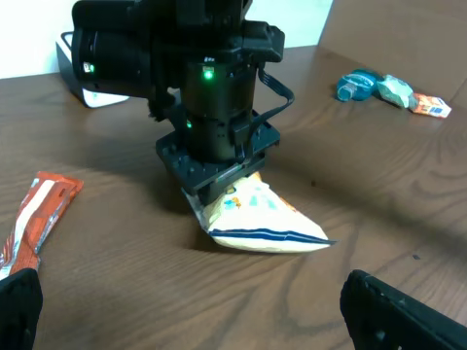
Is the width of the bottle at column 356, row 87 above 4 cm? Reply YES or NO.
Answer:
YES.
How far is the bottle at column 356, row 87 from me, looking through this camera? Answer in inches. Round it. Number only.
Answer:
27
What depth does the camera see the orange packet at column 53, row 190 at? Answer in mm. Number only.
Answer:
356
